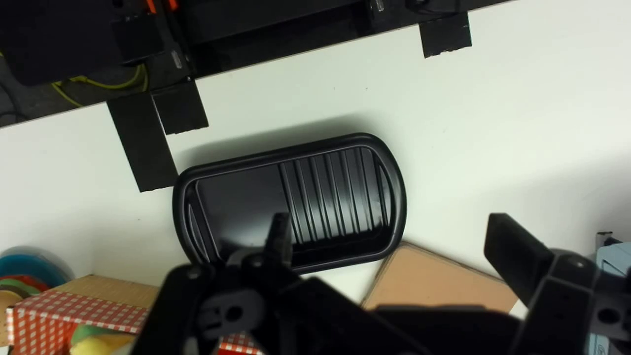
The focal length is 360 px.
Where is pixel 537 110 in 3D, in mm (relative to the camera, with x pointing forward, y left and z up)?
(397, -242, 75)

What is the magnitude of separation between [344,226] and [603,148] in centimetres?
30.8

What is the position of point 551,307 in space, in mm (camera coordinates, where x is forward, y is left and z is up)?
(88, -57, -31)

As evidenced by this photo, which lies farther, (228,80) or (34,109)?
(34,109)

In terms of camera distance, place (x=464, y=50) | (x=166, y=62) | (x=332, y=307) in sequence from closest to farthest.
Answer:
(x=332, y=307), (x=464, y=50), (x=166, y=62)

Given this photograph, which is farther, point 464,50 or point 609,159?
point 609,159

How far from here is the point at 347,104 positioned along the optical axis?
39.3 centimetres

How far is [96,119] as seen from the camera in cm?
39.3

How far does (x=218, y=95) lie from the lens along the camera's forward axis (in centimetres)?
38.7

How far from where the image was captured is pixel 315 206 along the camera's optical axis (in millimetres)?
425

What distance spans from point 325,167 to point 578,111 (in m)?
0.284

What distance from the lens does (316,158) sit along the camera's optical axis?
405 mm

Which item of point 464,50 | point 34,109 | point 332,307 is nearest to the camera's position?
point 332,307

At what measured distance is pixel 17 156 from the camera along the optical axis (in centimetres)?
40.3

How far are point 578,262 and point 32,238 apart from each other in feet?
1.750

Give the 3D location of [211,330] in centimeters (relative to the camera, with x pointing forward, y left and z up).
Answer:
(11.1, 3.3, -4.7)

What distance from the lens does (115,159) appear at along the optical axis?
1.333 ft

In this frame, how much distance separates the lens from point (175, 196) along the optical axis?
390mm

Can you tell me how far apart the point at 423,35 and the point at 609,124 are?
235 millimetres

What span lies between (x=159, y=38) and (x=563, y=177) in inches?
19.08

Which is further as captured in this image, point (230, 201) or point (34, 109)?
point (34, 109)

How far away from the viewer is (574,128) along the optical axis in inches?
15.91

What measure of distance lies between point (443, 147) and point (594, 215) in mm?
211
